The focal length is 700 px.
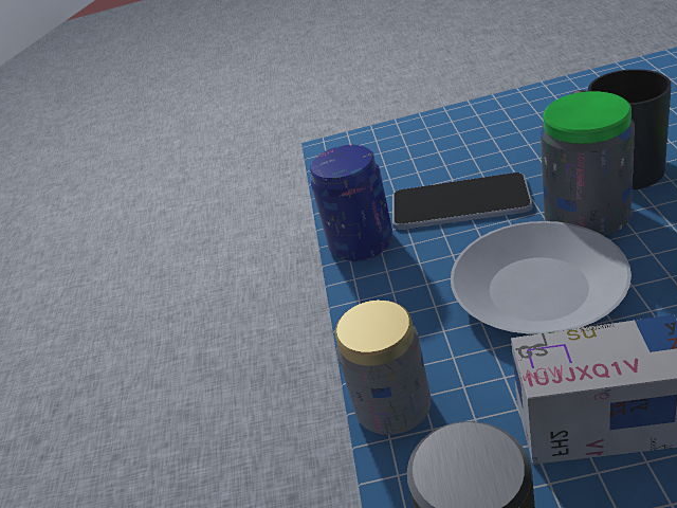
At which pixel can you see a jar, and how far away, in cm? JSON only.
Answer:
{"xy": [588, 161], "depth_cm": 66.9}

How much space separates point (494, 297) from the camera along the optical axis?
68.7 cm

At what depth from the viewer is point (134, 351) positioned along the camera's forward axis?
6.110ft

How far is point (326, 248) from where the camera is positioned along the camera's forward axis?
81.6 centimetres

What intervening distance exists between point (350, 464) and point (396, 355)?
0.973m

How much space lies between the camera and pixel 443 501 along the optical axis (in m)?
0.409

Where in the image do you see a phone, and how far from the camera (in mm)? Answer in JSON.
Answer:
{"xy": [460, 201], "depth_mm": 818}

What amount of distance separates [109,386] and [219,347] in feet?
0.961

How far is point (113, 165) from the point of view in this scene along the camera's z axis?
9.137 ft

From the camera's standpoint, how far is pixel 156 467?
1541 millimetres

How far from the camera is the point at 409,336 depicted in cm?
54.1

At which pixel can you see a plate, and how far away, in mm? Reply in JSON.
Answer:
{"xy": [541, 277], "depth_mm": 695}

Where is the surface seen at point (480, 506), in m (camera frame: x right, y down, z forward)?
(0.081, 0.143, 0.402)

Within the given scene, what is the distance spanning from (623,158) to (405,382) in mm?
315

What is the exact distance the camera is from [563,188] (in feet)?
2.300

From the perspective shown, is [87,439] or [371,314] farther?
[87,439]

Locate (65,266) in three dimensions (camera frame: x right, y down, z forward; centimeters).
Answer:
(-88.9, 4.0, 227.3)

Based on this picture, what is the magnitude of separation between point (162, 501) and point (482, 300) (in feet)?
3.436

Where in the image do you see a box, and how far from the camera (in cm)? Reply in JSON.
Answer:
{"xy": [608, 389], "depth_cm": 48.8}

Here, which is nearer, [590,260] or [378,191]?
[590,260]
